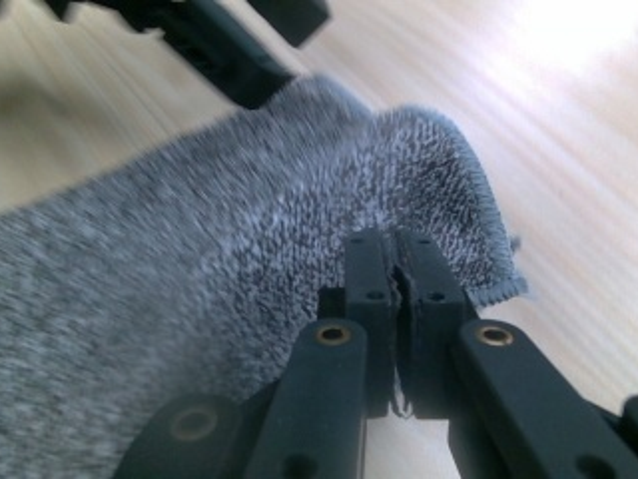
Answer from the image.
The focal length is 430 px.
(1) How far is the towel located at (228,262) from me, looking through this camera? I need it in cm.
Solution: 14.0
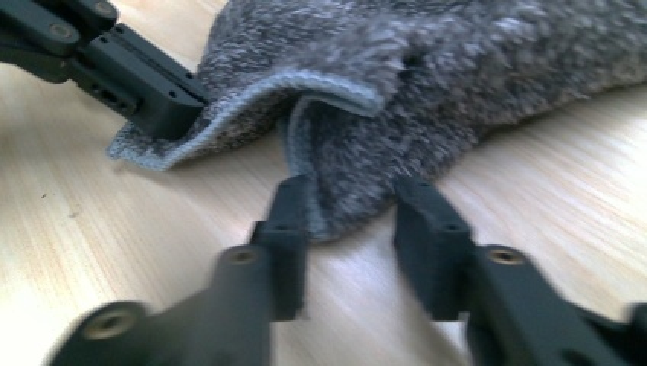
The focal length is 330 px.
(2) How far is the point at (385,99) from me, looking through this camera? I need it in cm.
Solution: 8.5
